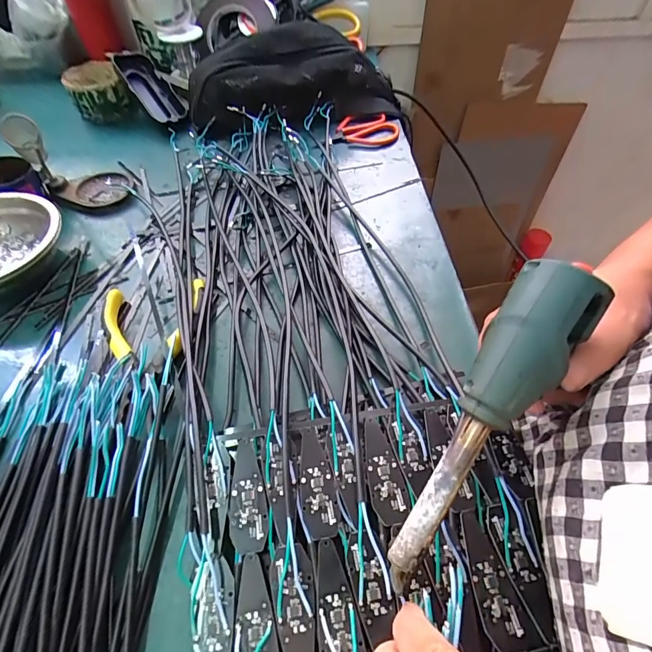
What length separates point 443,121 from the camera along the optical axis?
0.889 m

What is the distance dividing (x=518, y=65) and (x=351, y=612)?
79.9 cm

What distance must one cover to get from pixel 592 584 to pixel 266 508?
0.169 meters

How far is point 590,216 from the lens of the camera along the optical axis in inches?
37.92

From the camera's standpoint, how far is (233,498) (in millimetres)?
245

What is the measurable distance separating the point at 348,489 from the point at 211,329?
18.5 cm

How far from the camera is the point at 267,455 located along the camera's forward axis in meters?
0.261

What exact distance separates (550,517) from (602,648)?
55 millimetres

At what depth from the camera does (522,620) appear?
210mm

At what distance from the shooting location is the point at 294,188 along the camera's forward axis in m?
0.456

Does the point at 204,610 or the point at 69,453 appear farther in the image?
the point at 69,453

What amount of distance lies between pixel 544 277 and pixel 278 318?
224 millimetres

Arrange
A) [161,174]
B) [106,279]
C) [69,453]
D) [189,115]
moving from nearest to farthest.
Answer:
[69,453], [106,279], [161,174], [189,115]

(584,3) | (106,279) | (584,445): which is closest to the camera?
(584,445)

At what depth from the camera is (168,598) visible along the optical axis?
0.768 feet

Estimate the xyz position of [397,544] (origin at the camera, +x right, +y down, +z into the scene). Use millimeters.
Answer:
(37, 111, 199)

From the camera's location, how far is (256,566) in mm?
224

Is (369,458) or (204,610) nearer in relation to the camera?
(204,610)

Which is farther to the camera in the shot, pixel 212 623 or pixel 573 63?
pixel 573 63

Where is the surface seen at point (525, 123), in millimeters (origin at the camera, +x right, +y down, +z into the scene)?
(378, -385, 740)

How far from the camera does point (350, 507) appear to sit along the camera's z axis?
24.1 cm

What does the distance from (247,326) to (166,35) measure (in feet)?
1.626

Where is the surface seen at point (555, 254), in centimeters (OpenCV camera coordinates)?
(60.9, -19.1, 103.5)
